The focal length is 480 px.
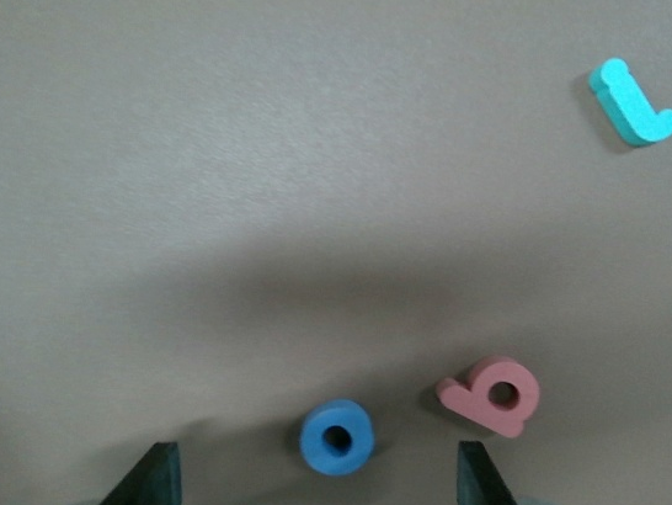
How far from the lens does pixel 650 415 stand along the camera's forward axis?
172 mm

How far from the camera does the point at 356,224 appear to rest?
0.16 metres

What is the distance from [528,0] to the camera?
0.16 m

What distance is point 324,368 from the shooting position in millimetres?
166

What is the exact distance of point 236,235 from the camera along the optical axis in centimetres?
16.1

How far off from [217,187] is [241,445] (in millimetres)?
90

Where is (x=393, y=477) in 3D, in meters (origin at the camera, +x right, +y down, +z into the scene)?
(0.021, 0.082, 0.169)

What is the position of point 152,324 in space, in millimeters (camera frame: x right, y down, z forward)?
(-62, 24, 162)

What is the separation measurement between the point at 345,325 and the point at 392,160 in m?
0.06

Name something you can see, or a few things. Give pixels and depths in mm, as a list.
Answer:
- pink letter (496, 397): 171 mm

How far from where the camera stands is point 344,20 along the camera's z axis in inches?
6.21

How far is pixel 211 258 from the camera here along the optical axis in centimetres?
16.2

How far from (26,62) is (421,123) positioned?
128 mm

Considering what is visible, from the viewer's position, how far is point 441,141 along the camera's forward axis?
0.16 m

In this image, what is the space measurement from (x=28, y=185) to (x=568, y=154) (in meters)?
0.18
